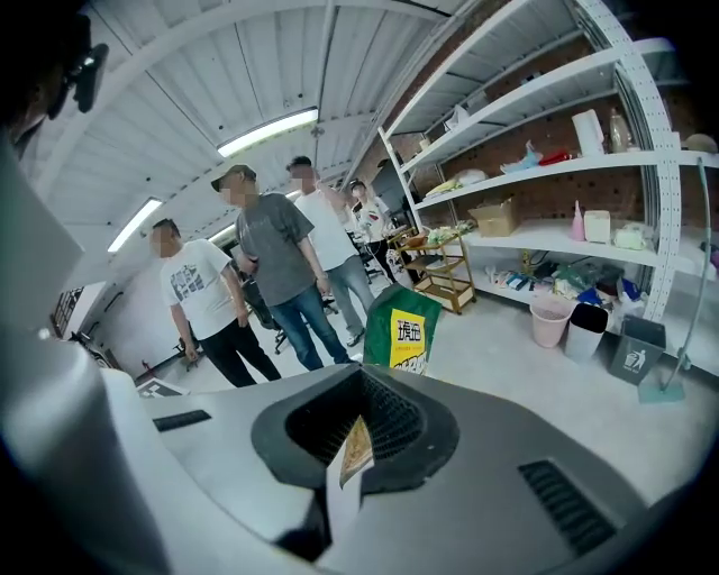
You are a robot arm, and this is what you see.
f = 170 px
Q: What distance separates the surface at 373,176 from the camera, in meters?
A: 3.431 m
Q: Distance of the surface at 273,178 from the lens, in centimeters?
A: 323.7 cm
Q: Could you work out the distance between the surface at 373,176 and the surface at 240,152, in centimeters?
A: 263.7 cm
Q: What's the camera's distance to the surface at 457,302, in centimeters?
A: 134.1 cm
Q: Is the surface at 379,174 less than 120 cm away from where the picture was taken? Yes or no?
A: no
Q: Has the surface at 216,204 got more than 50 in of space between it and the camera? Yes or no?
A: yes
